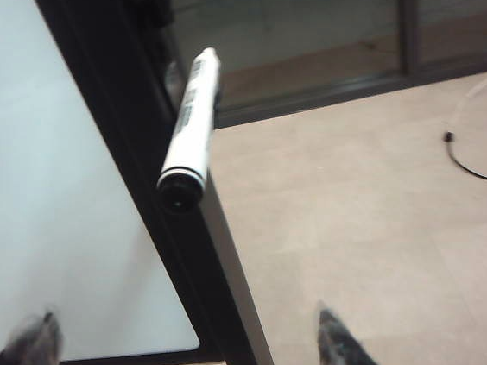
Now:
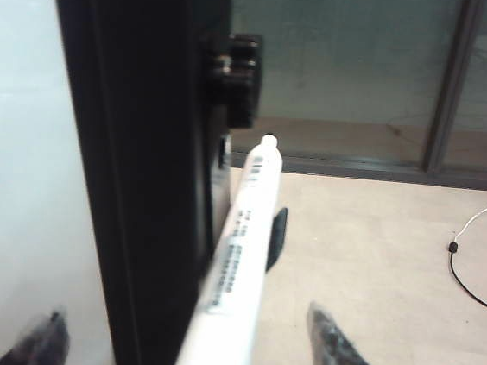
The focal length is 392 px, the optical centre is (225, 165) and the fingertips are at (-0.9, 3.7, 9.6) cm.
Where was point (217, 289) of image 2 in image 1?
[179, 126]
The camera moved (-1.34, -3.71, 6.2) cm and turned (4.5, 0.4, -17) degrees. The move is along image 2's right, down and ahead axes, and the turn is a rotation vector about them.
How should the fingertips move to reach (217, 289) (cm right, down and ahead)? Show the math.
In image 1: (179, 126)
Lens distortion: small
Without the rotation = (179, 126) rotated by (-4.5, -0.4, 17) degrees = (185, 144)
Shift in y = 144 - 289 = -145 px
Pixels from centre = 144 - 165 = -21 px
Depth = (focal length × move down - pixels from centre × move ahead) / shift = (392 × (-3.71) - (-21) × 6.2) / (-145) = (-1454.32 - (-130.2)) / (-145) = -1324.12 / (-145) = 9.1 cm
Right of the camera = (x - centre x) × depth / focal length = (217 - 225) × 9.1 / 392 = -0.2 cm
Down from the camera = (y - centre y) × depth / focal length = (289 - 165) × 9.1 / 392 = 2.9 cm
Offset = (right, down, depth) - fingertips = (-0.2, 2.9, 9.1) - (-0.9, 3.7, 9.6) = (0.7, -0.8, -0.5) cm
Between the fingers? yes
